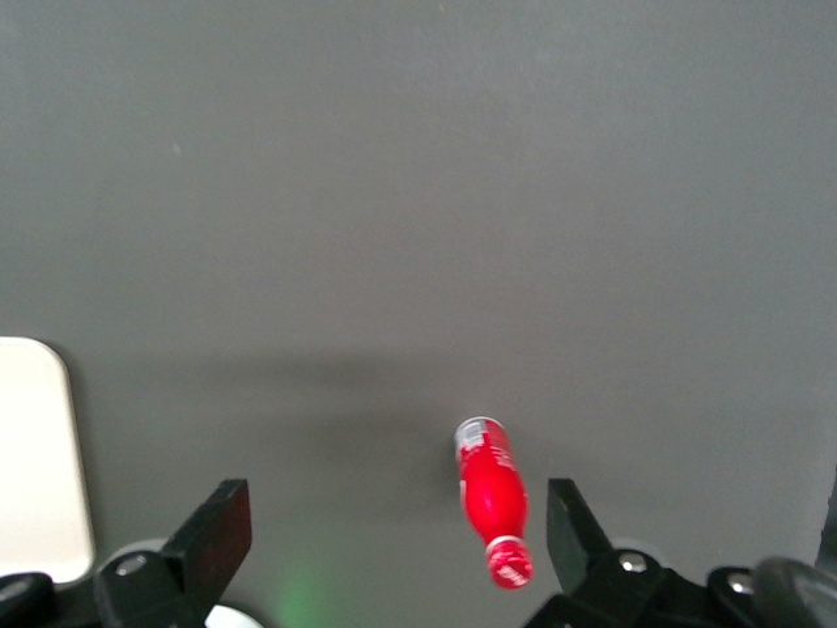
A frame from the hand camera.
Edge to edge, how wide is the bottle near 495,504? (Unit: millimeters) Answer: 49 mm
